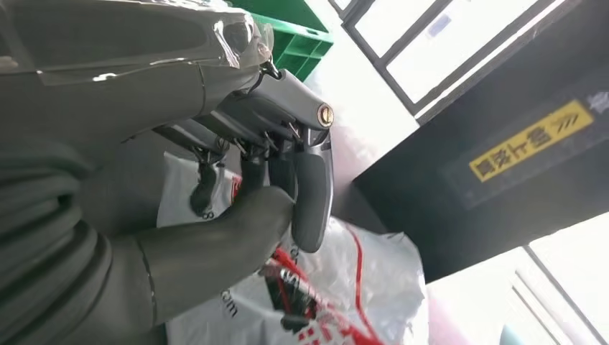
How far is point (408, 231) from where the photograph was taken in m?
0.347

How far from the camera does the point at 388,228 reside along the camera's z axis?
1.186ft
